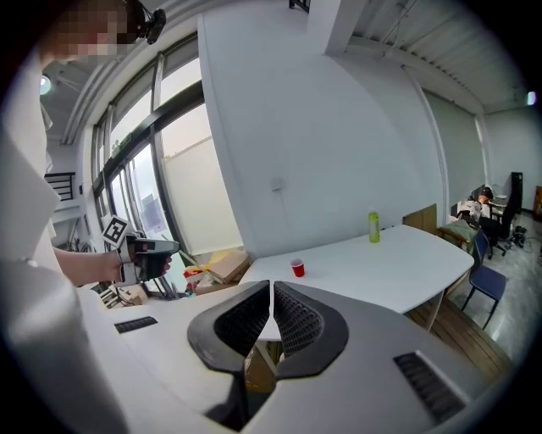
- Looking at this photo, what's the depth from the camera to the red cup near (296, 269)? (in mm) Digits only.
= 592
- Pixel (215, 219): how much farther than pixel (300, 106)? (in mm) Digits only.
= 523
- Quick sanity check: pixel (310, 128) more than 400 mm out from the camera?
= yes
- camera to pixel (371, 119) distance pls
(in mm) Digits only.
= 738
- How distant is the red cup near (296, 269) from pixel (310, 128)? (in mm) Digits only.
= 936
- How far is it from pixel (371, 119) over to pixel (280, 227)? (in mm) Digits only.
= 1183
